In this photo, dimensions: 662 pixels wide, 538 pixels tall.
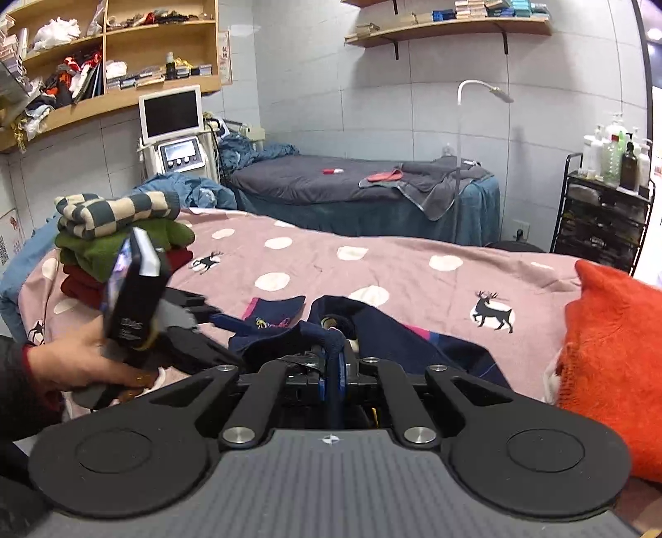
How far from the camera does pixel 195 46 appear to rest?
140.1 cm

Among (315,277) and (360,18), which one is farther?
(360,18)

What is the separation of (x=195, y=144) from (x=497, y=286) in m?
1.529

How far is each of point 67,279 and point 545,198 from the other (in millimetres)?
1846

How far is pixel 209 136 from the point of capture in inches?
55.86

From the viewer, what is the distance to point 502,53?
1.067m

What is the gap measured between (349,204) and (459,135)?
2.645ft

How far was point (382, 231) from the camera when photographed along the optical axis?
1.145m

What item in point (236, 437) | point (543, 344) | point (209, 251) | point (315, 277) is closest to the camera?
point (236, 437)

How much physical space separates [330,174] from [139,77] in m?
1.231

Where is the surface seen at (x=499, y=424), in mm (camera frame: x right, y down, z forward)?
(36, 33, 54)

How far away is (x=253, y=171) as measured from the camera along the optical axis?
1.861m

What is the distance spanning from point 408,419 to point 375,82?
2052mm

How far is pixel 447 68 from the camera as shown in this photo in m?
1.321

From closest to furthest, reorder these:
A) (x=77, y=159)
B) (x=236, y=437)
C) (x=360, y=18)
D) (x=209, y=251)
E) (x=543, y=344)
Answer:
(x=236, y=437)
(x=543, y=344)
(x=209, y=251)
(x=77, y=159)
(x=360, y=18)

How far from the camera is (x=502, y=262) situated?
507 millimetres

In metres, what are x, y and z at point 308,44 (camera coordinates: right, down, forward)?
(-0.189, -1.755, 1.928)

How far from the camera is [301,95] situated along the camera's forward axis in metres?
2.210

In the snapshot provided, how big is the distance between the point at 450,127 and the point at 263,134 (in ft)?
5.962

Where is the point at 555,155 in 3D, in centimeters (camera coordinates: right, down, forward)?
(104.3, -54.0, 110.6)

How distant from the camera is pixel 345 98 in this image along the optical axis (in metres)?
1.914

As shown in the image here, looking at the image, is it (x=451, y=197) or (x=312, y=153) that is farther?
(x=312, y=153)

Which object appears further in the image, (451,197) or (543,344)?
(451,197)
